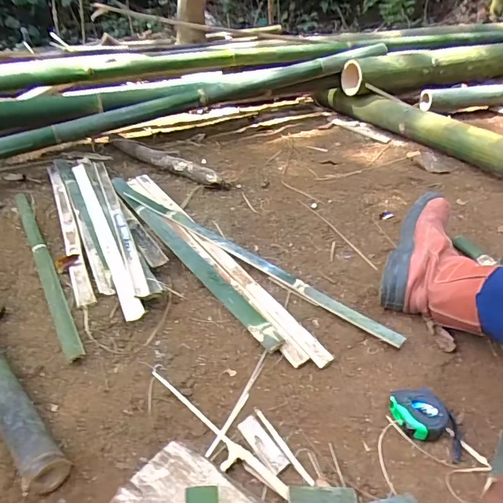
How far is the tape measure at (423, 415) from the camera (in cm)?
61.6
